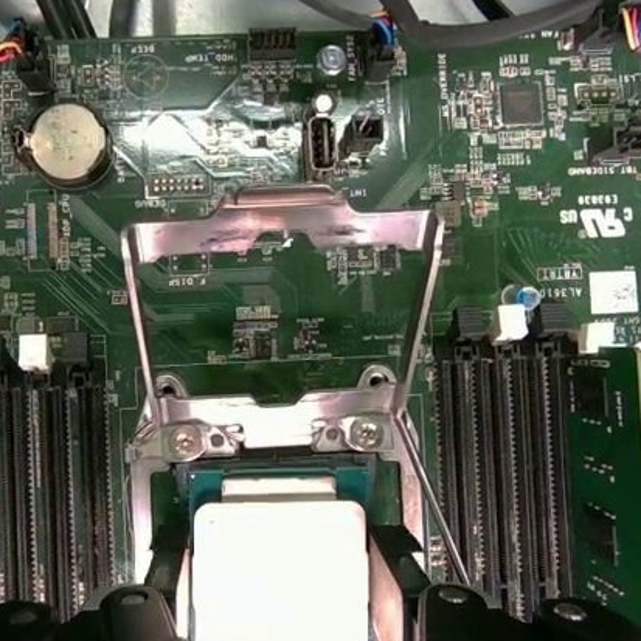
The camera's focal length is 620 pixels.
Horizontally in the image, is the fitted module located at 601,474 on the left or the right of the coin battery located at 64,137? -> right
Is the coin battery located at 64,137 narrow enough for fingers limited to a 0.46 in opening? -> no
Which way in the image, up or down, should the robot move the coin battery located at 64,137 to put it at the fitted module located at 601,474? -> down
